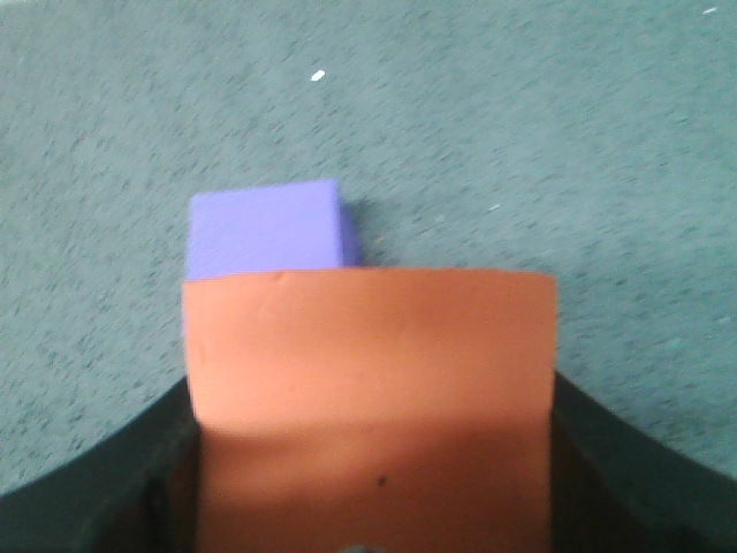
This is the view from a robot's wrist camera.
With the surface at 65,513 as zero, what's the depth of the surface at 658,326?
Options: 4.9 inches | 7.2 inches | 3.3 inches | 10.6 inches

7.2 inches

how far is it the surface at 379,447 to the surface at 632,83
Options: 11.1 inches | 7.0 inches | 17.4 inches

11.1 inches

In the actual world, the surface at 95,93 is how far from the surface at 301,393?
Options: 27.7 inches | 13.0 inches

13.0 inches

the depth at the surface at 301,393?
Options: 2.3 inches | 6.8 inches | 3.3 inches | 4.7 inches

3.3 inches

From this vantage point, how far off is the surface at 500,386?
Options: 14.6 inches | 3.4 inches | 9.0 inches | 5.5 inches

3.4 inches

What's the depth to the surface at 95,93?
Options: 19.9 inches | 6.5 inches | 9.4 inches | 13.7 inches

13.7 inches

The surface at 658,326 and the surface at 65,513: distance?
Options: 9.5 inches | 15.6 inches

9.5 inches

